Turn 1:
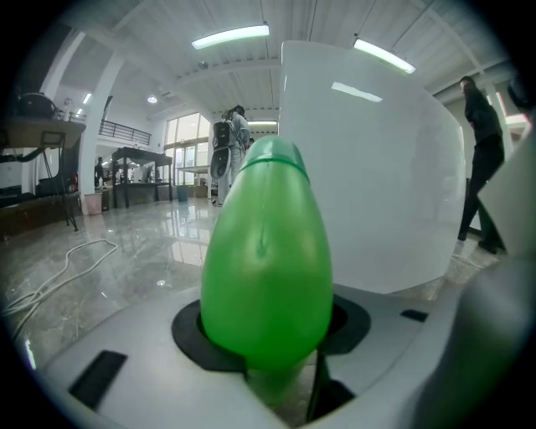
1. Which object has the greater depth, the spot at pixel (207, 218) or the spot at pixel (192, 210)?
the spot at pixel (192, 210)
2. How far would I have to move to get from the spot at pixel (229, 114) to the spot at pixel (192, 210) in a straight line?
about 1.40m
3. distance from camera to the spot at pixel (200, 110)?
about 2.86m
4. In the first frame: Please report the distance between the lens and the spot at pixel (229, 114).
about 1.46m
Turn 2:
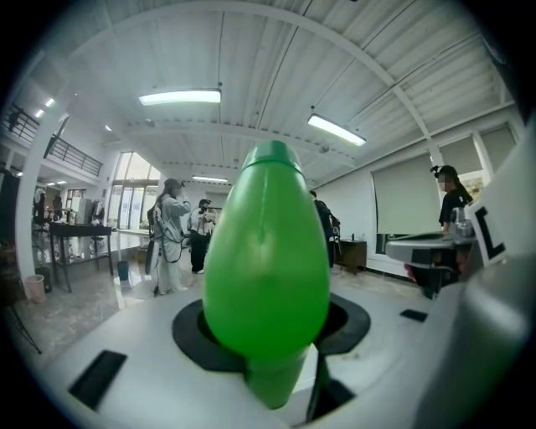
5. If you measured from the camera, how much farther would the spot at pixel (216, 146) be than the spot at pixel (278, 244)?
about 2.58m
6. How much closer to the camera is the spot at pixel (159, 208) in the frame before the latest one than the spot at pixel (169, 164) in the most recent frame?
1.93m
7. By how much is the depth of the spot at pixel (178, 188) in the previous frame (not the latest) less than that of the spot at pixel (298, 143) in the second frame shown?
0.31m
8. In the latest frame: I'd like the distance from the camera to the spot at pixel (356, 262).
about 2.51m
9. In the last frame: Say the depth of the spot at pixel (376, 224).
about 2.46m
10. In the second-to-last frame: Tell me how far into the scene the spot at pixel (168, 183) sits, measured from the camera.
about 2.02m
